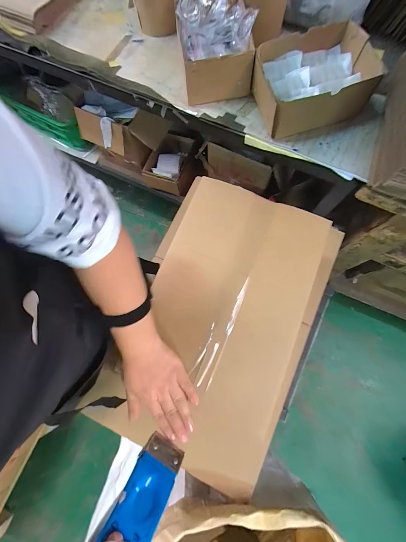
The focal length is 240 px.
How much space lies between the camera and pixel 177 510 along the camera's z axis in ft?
1.531

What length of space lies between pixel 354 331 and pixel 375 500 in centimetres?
68.8

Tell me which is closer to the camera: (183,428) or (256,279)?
(183,428)

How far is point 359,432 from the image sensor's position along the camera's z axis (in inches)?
41.30

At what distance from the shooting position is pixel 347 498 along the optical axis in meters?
1.013

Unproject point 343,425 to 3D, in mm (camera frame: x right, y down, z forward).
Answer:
(632, 697, 1064)

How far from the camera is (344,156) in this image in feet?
1.614

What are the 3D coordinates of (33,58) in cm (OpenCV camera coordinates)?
(-44.1, -55.4, 61.4)

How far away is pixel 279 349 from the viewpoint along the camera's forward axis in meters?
0.416

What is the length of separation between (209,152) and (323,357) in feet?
3.336

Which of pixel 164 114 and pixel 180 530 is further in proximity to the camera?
pixel 164 114

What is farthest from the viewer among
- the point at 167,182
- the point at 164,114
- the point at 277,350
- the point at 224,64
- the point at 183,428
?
the point at 167,182

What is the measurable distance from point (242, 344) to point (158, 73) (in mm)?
670

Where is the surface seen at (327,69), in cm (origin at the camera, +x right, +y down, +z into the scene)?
(26.1, -42.2, 49.4)

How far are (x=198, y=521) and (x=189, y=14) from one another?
0.999m

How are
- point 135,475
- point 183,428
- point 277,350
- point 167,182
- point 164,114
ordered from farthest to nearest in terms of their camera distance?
point 167,182, point 164,114, point 277,350, point 183,428, point 135,475

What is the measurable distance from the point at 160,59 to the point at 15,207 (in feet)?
2.048

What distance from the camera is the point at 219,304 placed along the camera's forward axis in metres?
0.434

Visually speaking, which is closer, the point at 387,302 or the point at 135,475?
the point at 135,475

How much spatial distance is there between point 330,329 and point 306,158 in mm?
886

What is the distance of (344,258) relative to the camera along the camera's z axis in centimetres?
76.2

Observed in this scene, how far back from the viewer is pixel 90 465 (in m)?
1.067

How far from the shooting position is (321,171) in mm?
514
